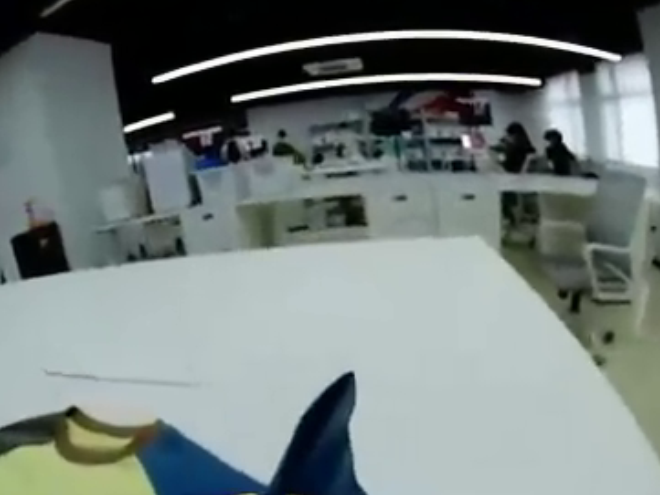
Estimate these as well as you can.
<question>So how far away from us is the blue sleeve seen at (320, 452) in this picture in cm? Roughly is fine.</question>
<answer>13 centimeters.</answer>
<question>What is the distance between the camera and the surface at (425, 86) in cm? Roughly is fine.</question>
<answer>562 centimeters.</answer>
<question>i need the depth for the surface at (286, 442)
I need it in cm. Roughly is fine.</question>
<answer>30 centimeters.</answer>
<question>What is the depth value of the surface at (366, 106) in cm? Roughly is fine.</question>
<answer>586 centimeters.</answer>
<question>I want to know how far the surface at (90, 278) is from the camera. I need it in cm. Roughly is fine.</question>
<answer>97 centimeters.</answer>
